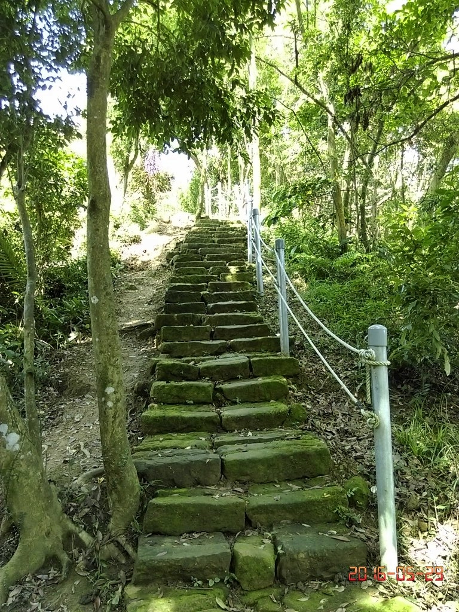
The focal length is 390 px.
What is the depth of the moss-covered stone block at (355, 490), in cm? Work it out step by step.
Opposite edges: (357, 475), (357, 509)
True size ≈ 22.5 cm
Apparent size = 509 − 475 = 34 px
Distance = focal length × true size / apparent size = 390 × 22.5 / 34 = 258.1 cm
